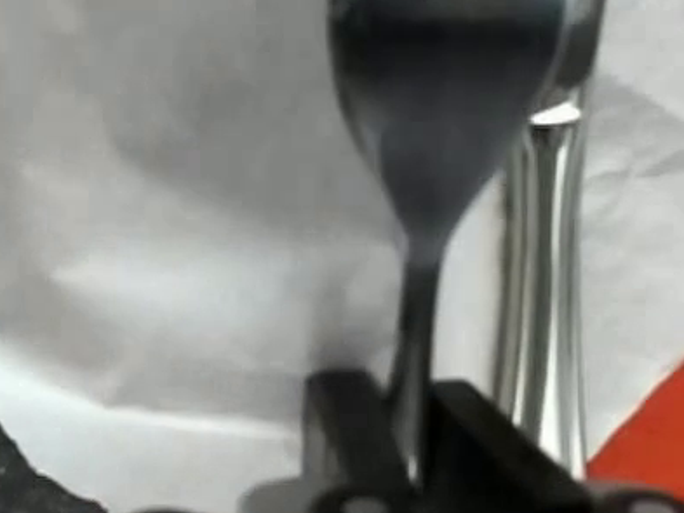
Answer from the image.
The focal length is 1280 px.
* **camera-to-point at (91, 150) distance:** 185 millimetres
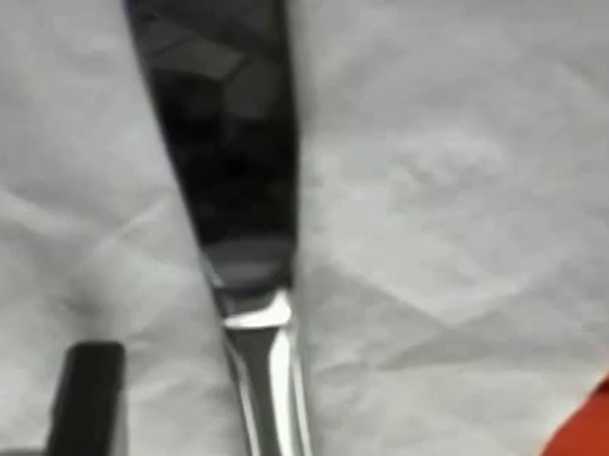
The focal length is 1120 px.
* **camera-to-point at (423, 389) distance:** 162 millimetres
